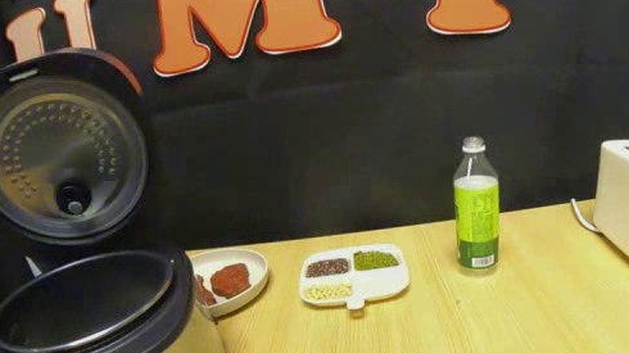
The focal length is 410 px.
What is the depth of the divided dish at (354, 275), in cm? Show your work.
Real span ≈ 16.7 cm
Opposite edges: (299, 286), (409, 271)
Span in the image = sqrt((409 - 299)^2 + (286 - 271)^2) = 111 px
Distance = focal length * real span / span in the image = 410 * 16.7 / 111 = 61.7 cm
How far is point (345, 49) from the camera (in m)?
0.709
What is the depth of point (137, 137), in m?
0.381
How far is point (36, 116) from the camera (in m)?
0.317
